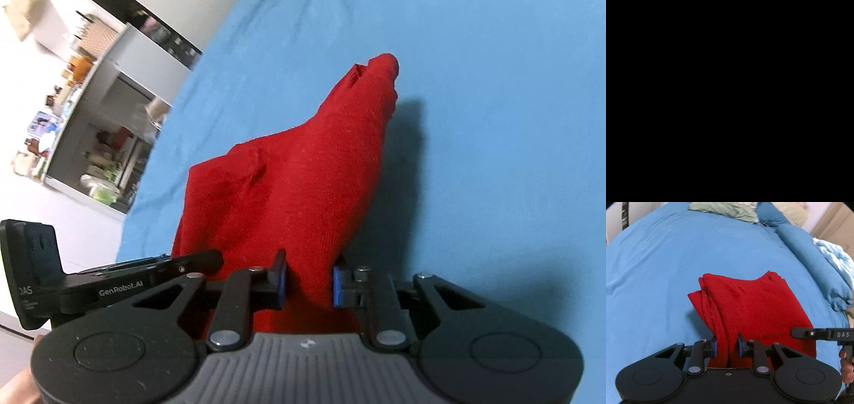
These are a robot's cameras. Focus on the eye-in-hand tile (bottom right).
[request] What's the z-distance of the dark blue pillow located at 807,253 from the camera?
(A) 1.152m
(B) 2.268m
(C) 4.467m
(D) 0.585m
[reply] (D) 0.585m
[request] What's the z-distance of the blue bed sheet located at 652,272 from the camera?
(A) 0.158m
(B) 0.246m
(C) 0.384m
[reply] (B) 0.246m
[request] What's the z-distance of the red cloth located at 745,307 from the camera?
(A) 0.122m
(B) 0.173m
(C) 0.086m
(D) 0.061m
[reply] (B) 0.173m
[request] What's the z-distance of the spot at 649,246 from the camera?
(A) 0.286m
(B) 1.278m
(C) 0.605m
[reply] (A) 0.286m
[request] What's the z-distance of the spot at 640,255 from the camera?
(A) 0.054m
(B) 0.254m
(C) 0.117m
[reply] (B) 0.254m
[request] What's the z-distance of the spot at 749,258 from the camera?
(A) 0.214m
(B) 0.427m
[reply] (B) 0.427m
